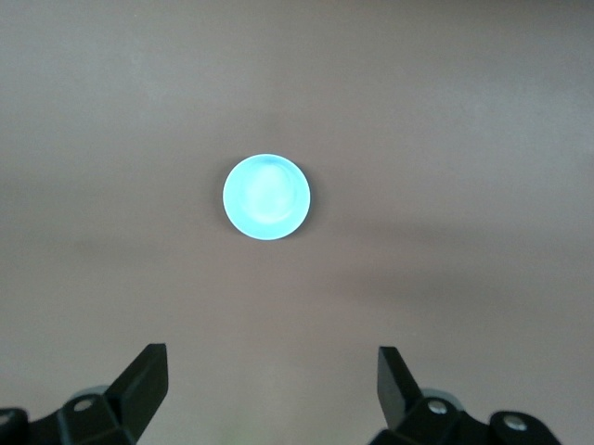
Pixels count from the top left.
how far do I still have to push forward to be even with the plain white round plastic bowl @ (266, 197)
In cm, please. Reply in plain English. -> Counting only the direction the gripper points, the plain white round plastic bowl @ (266, 197) is ahead of the jaw tips by 38.2 cm.
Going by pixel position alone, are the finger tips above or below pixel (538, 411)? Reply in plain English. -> The finger tips appear above pixel (538, 411) in the image.
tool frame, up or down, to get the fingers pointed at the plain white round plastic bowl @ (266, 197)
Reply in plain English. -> In the tool frame, the vertical direction toward the plain white round plastic bowl @ (266, 197) is up.
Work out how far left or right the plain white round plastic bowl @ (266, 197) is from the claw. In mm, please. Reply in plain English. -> To be in line with the plain white round plastic bowl @ (266, 197), the fingertips should slide 34 mm left.
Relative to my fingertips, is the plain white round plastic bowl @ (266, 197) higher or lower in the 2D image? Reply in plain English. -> The plain white round plastic bowl @ (266, 197) is higher in the 2D image.
